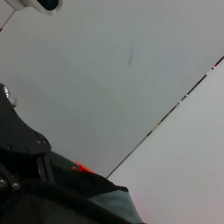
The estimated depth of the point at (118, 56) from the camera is 60.9 cm.
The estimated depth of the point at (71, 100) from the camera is 63.0 cm.
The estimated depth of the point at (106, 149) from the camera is 70.0 cm.
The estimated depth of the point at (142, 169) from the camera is 65.8 cm.
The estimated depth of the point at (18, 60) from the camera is 57.2 cm.
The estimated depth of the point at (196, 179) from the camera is 52.9 cm.
